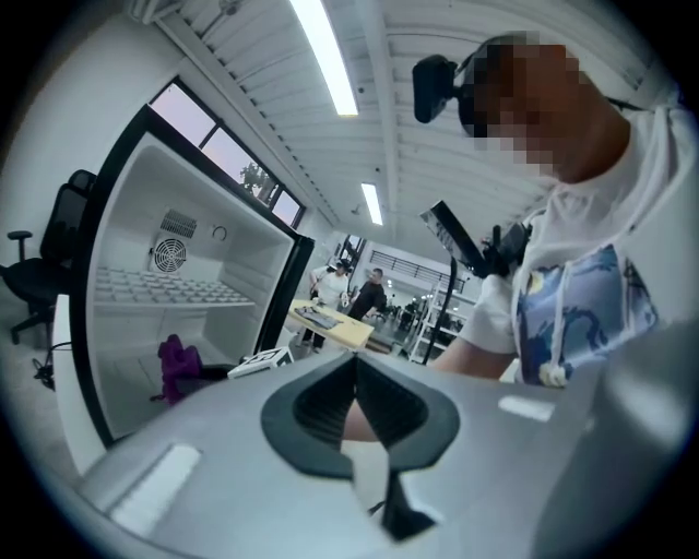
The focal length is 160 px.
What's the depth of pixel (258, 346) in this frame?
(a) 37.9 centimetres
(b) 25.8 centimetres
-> a
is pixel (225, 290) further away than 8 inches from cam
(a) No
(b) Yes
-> b
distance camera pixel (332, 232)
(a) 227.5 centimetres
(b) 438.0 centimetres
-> b
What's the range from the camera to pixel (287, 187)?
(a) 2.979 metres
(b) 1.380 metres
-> a
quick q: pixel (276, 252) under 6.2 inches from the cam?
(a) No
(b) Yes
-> a
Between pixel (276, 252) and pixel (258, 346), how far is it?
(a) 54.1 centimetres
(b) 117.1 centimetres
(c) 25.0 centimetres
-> c
